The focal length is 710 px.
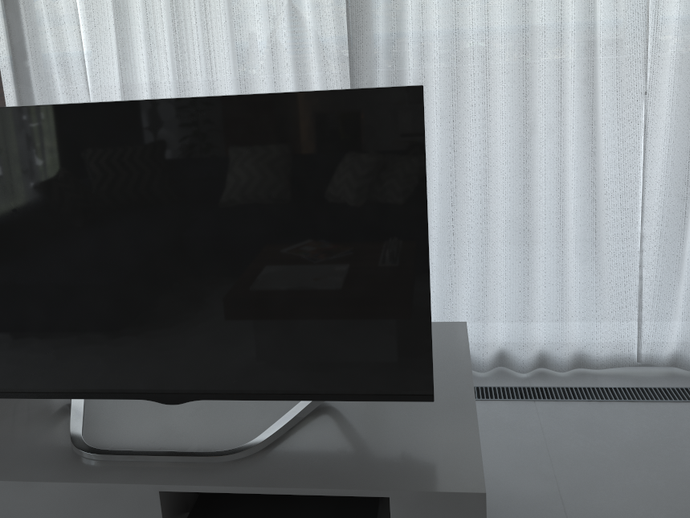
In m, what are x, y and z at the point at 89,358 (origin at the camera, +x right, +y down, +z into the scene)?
(-0.60, 0.23, 1.70)

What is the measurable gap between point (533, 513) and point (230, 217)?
1.31m

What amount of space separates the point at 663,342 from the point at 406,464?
1760 mm

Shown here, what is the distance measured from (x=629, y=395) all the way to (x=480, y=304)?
2.13 ft

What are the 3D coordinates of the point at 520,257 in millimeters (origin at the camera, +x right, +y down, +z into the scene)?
(697, -6, 2838)

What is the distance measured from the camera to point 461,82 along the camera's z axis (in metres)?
2.66

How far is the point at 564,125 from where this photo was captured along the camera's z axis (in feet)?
8.77

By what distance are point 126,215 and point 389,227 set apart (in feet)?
1.93

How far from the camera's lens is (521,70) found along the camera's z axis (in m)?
2.60

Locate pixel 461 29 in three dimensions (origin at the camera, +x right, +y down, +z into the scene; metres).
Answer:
(0.44, -0.86, 2.60)

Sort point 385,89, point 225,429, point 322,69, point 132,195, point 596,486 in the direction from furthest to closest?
point 322,69 → point 596,486 → point 225,429 → point 132,195 → point 385,89

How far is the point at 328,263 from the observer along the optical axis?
1557 millimetres

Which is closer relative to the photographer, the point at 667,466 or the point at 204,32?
the point at 667,466

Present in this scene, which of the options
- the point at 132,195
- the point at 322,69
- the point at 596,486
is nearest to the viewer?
the point at 132,195

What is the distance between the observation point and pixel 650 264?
2819mm

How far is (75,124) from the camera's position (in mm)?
1531

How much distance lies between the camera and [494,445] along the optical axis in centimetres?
251

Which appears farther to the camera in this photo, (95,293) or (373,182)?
(95,293)

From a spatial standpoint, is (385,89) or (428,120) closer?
(385,89)

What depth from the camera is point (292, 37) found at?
8.84ft

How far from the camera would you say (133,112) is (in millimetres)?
1506

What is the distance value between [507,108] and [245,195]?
1.53 metres

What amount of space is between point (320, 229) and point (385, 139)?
0.24 meters
